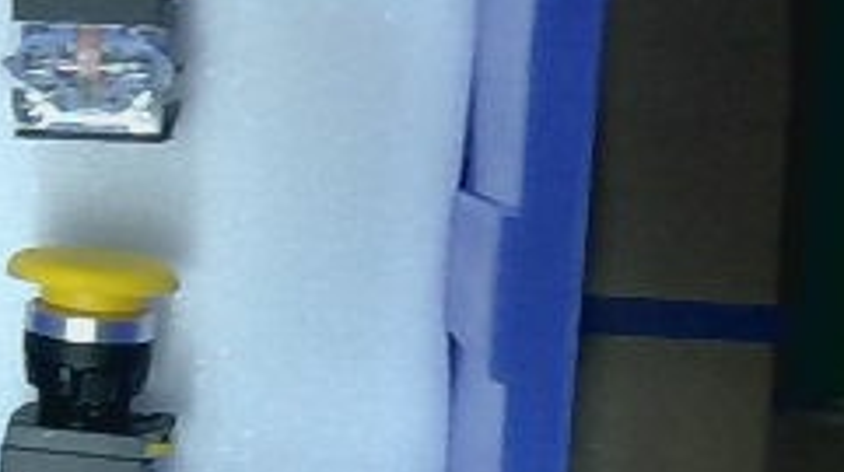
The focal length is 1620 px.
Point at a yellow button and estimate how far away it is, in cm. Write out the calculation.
Pixel: (82, 277)
Endpoints: (11, 275), (175, 288)
Apparent size = √((175 - 11)² + (288 - 275)²) = 165 px
Real size ≈ 3.7 cm
Depth = focal length × real size / apparent size = 1620 × 3.7 / 165 = 36.3 cm
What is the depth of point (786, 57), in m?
0.410
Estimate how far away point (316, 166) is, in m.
0.384
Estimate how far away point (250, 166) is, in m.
0.384
